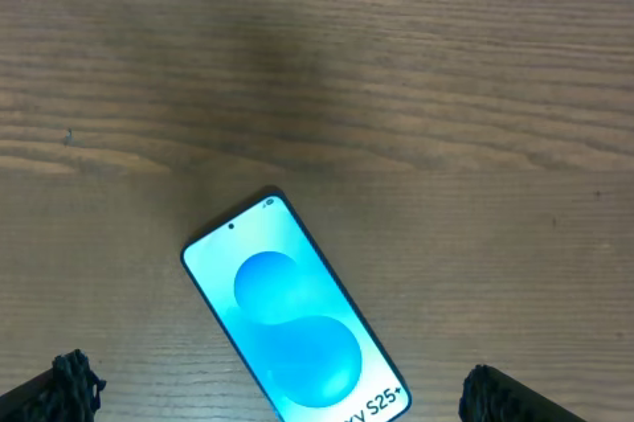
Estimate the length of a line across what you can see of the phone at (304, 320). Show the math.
Physical size ≈ 7.5 cm
Endpoints: (242, 360), (347, 293)
Size in the image = sqrt((347 - 242)^2 + (360 - 293)^2) = 125 px
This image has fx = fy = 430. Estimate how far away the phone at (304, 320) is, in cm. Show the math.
Distance = focal length * physical size / size in the image = 430 * 7.5 / 125 = 25.8 cm
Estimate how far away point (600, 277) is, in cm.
28.5
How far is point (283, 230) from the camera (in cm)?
26.5
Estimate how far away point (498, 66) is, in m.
0.298
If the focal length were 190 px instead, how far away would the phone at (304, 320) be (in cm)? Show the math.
Distance = focal length * physical size / size in the image = 190 * 7.5 / 125 = 11.4 cm
